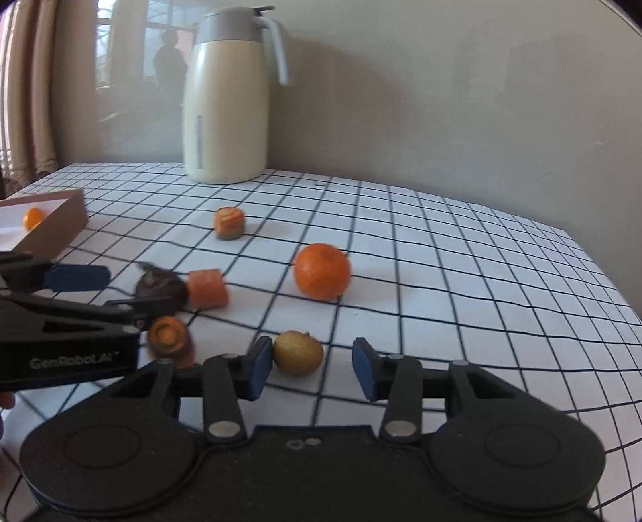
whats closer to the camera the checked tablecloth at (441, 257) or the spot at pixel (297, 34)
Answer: It's the checked tablecloth at (441, 257).
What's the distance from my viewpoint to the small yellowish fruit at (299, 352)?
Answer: Approximately 13.7 cm.
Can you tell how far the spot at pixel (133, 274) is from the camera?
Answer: Looks like 22.7 cm.
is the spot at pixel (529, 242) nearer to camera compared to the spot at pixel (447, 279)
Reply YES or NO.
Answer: NO
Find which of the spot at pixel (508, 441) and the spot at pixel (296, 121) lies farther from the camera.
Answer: Farther: the spot at pixel (296, 121)
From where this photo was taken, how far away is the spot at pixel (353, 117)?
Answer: Looks like 44.5 cm.
